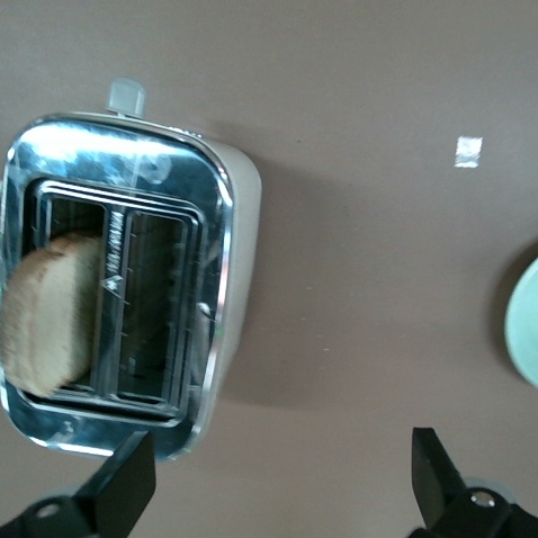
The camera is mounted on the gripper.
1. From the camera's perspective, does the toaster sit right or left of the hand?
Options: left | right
left
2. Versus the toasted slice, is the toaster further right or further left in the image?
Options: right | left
right
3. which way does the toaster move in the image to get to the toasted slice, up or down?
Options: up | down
down
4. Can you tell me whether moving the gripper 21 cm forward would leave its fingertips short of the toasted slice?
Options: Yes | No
No
